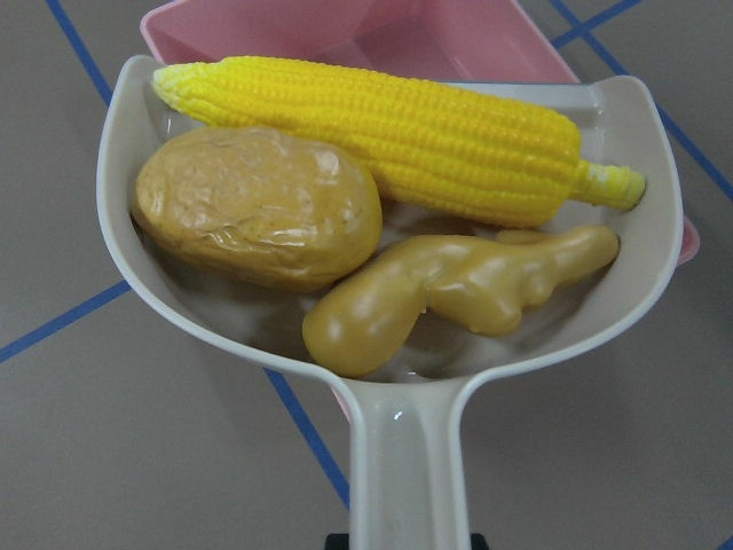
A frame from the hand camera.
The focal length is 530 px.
1. From the camera's point of view, how much farther is the surface at column 225, row 503 than the surface at column 411, row 385 (inches)? Roughly is fine.
It's 8 in farther away.
2. Check if the surface at column 675, row 299 is closer to camera than the surface at column 466, row 391. Answer yes or no.
No.
3. So is the surface at column 490, row 204 further from the camera than 10 in, would you say? Answer yes or no.
No.
4. Tell me which of the surface at column 38, row 469 and the surface at column 625, row 320 sits nearer to the lens.
Pretty sure it's the surface at column 625, row 320.
5. How far off is the surface at column 675, row 299 from the surface at column 411, row 385 (inches)? Roughly is fine.
About 14 in apart.
